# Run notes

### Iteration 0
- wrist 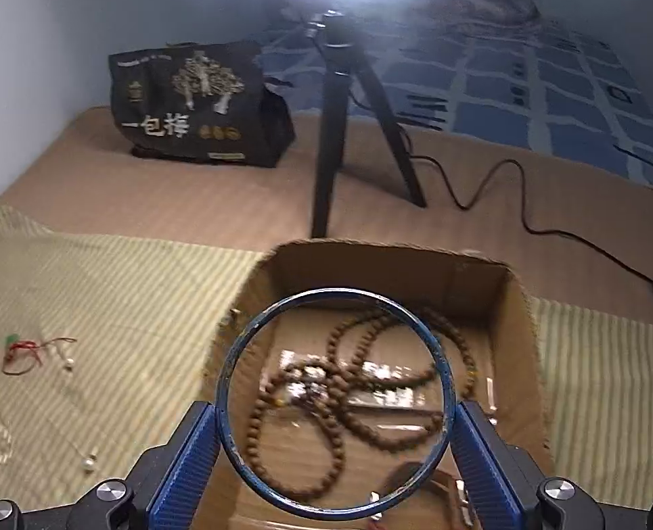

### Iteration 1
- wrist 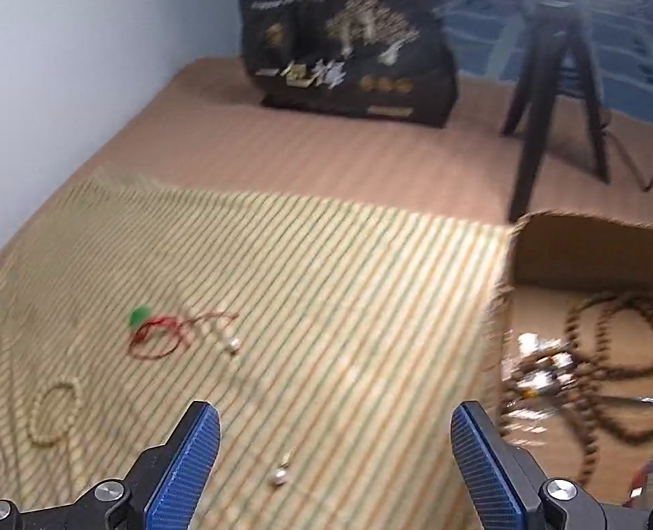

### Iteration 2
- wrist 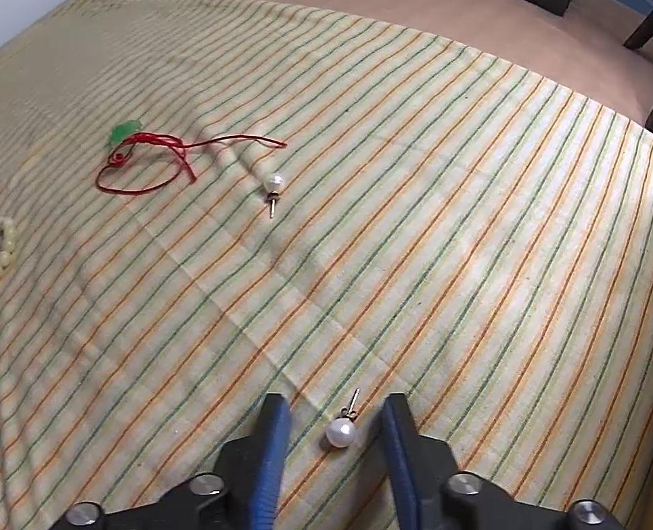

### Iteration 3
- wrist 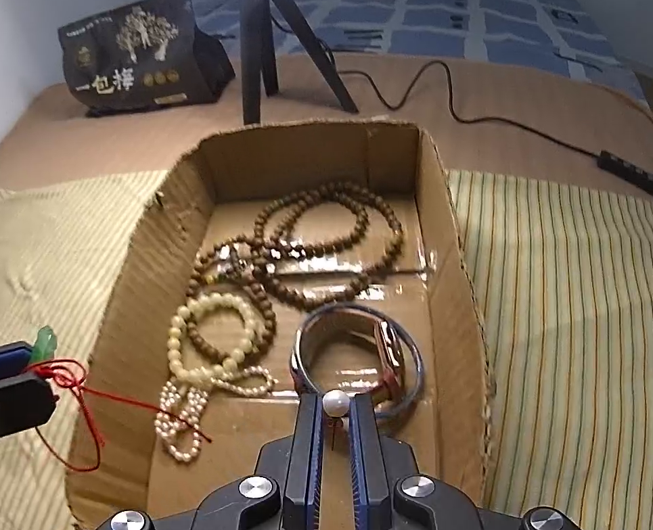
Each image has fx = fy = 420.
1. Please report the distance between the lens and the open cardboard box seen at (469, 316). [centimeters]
17.4 cm.
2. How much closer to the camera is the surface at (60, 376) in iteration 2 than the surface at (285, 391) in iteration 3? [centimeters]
8.7 cm.
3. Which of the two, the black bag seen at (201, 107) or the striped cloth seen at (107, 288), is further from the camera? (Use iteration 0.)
The black bag.
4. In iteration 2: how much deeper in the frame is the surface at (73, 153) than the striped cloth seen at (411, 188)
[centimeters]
2.6 cm.
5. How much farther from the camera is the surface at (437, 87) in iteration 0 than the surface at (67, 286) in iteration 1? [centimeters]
28.7 cm.
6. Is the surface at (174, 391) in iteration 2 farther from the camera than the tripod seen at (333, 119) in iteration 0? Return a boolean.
False
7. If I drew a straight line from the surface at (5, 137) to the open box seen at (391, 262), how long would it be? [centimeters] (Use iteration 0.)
64.6 cm.
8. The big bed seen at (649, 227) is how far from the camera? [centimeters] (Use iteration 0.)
36.2 cm.
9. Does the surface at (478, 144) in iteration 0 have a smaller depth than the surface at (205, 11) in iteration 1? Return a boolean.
True
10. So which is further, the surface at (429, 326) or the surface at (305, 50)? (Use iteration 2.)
The surface at (305, 50).
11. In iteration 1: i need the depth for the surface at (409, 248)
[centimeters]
30.1 cm.
